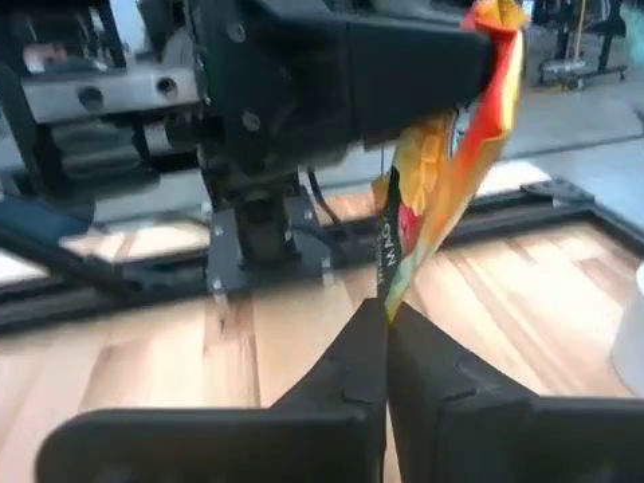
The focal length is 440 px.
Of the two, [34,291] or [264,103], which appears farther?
[34,291]

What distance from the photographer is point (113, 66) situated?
132 mm

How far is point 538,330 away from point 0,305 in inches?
20.25

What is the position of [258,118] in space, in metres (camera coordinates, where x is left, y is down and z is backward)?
(0.019, -0.036, -0.130)

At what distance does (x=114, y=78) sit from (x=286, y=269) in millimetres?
316

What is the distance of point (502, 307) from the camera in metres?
0.383

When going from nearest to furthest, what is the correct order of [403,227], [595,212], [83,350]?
[403,227], [83,350], [595,212]

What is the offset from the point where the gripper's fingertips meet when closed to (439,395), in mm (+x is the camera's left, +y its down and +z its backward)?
(-1, 3, 46)

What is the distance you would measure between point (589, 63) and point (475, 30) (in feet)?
16.859

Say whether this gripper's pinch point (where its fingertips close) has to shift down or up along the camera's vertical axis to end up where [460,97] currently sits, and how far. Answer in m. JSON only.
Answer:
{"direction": "up", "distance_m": 0.050}

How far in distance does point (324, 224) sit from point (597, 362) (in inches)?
11.77

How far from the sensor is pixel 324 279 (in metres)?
0.437

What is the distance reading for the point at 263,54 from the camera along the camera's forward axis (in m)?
0.124

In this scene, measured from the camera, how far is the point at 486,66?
0.088 meters

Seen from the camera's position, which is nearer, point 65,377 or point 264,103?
point 264,103

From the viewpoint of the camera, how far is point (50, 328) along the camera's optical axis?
1.411ft

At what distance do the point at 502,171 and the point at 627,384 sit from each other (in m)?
0.377

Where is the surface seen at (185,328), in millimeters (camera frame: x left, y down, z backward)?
(125, 80, -408)

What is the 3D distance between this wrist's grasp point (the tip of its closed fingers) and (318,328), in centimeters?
28.6

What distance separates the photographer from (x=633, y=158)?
2.594 m

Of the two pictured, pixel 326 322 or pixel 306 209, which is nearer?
pixel 326 322

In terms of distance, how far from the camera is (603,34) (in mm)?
4084

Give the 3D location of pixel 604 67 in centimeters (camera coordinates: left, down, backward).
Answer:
(-274.5, -168.9, -406.8)

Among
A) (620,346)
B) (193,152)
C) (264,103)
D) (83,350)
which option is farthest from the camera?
(83,350)

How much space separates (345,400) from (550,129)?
3.619 meters

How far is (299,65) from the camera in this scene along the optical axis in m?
0.123

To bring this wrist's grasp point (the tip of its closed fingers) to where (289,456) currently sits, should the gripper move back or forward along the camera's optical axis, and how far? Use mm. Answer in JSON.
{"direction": "back", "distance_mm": 73}
